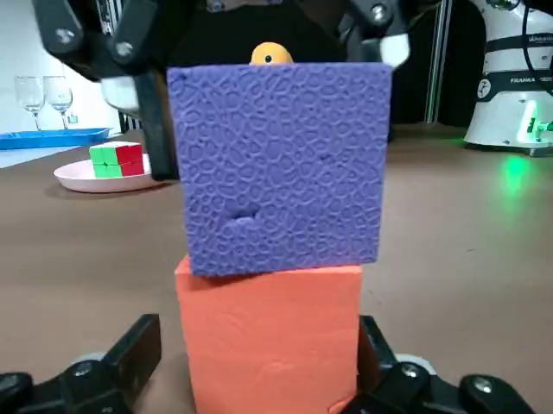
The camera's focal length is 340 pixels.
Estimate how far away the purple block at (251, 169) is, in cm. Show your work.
Physical size: about 5.7 cm
Opposite edges: (179, 172), (384, 165)
Apparent size = sqrt((384 - 179)^2 + (172 - 165)^2) = 205 px
Depth = focal length * physical size / apparent size = 340 * 5.7 / 205 = 9.5 cm
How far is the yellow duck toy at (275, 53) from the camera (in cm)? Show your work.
Physical size: about 8.7 cm
Opposite edges: (252, 53), (289, 53)
Apparent size = 289 - 252 = 37 px
Depth = focal length * physical size / apparent size = 340 * 8.7 / 37 = 79.9 cm
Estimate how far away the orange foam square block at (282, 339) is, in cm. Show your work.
Physical size: about 5.7 cm
Opposite edges: (184, 335), (357, 343)
Apparent size = sqrt((357 - 184)^2 + (343 - 335)^2) = 173 px
Depth = focal length * physical size / apparent size = 340 * 5.7 / 173 = 11.2 cm
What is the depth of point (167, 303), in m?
0.20
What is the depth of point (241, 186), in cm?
9.4
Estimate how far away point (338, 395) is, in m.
0.12
